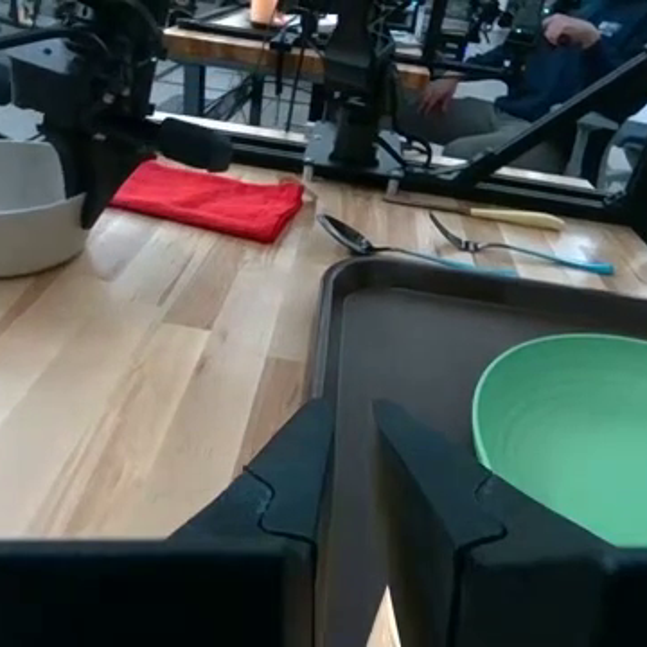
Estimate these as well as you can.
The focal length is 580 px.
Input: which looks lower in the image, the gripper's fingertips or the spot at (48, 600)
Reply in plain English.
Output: In the image, the spot at (48, 600) appears lower than the gripper's fingertips.
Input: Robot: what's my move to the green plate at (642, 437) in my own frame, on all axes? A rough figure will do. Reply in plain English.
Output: To get to the green plate: 211 mm right, 141 mm down and 237 mm forward.
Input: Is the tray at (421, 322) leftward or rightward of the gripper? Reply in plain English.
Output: Right for the tray.
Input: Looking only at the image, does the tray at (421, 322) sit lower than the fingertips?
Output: No.
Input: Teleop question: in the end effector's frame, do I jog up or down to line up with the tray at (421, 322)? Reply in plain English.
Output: To aim directly at the tray at (421, 322), the end effector must shift, in its own frame, down.
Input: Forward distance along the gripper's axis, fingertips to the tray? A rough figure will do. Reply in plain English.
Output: Around 358 mm to go.
